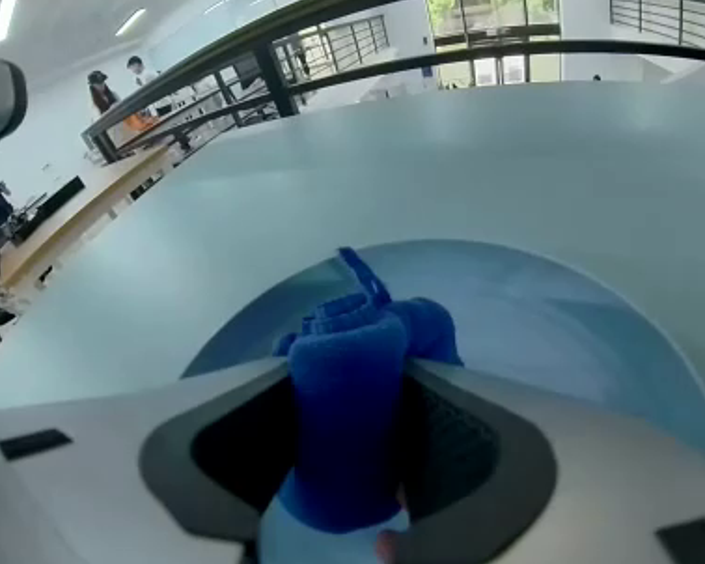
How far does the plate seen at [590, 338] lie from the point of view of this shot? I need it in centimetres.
~12.1 cm
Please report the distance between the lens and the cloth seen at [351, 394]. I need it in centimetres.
~9.0 cm
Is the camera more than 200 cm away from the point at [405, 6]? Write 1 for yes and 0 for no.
1
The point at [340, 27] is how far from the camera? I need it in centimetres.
~362.9 cm
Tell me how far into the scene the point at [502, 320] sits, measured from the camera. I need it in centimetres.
~14.9 cm
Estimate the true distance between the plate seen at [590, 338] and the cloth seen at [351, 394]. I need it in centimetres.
~12.4 cm
